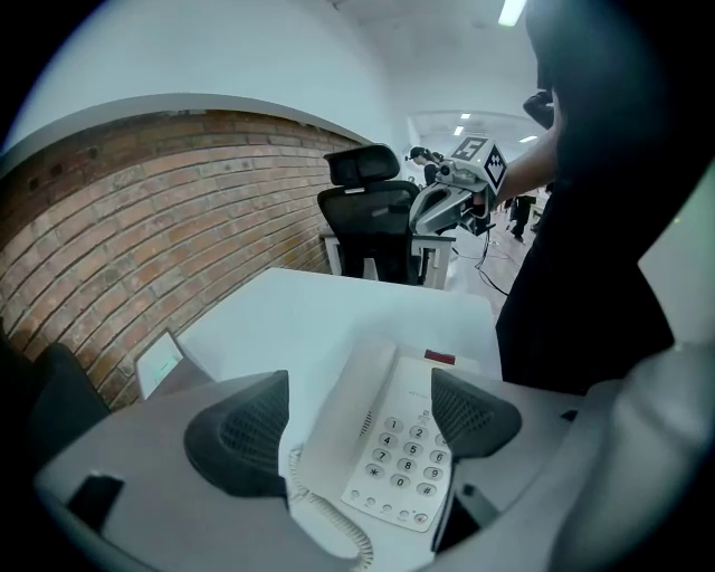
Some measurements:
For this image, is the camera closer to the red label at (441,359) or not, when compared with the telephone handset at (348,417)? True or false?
false
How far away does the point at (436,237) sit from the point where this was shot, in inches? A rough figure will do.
31 in
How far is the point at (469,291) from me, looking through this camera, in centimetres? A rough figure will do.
166 cm
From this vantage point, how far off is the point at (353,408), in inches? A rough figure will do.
6 in
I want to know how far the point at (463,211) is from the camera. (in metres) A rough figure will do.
0.24 m
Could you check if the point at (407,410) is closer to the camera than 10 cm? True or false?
false
